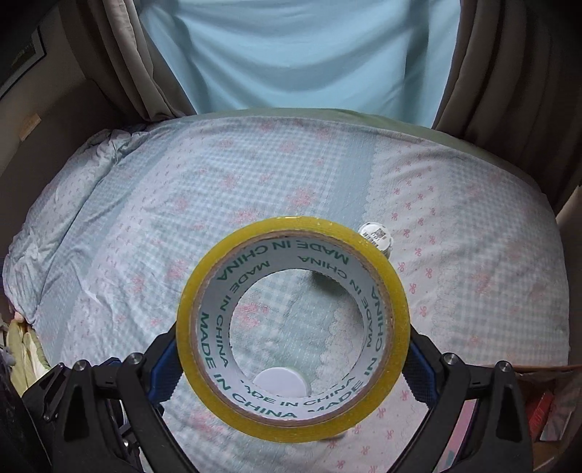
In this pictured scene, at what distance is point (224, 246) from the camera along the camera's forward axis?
0.297 feet

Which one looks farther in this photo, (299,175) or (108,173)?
(108,173)

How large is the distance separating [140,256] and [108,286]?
116 millimetres

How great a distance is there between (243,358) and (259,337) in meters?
0.04

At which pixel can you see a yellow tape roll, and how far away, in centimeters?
(394,309), 7.9 centimeters

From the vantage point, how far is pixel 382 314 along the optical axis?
0.269ft

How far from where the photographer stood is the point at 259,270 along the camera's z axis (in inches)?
4.01

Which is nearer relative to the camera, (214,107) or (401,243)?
(401,243)

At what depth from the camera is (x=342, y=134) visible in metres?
0.47

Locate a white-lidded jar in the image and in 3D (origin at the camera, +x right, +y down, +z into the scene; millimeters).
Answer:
(280, 382), at (-13, 158, 230)

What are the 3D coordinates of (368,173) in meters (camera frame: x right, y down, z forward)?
(0.152, -0.150, 0.408)

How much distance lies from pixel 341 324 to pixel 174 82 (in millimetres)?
1176

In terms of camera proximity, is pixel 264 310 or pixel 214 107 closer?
pixel 264 310

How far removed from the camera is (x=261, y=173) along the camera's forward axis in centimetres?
45.1

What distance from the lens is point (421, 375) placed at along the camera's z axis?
0.218 feet

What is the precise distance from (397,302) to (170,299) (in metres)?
0.37

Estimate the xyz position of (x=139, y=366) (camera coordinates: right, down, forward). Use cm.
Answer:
(-5.8, 4.4, 6.1)

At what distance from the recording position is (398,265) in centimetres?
31.4

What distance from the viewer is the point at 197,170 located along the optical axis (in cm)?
49.4
